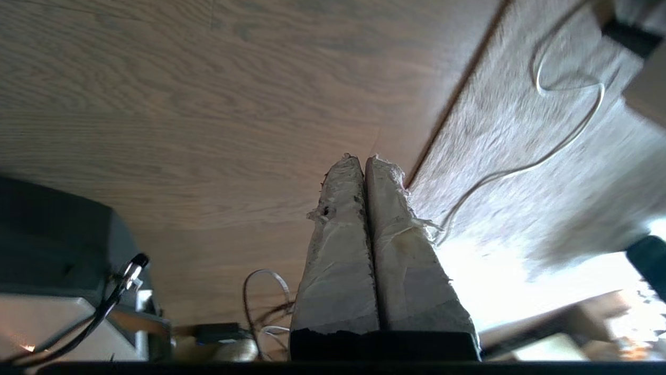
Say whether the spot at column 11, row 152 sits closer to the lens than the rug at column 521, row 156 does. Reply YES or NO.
YES
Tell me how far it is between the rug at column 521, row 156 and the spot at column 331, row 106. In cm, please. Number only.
59.8
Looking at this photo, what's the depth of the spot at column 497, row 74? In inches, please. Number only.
26.1
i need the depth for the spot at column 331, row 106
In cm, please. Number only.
57.5
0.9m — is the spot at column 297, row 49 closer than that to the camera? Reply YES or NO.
YES
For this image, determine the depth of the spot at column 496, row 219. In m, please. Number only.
1.117
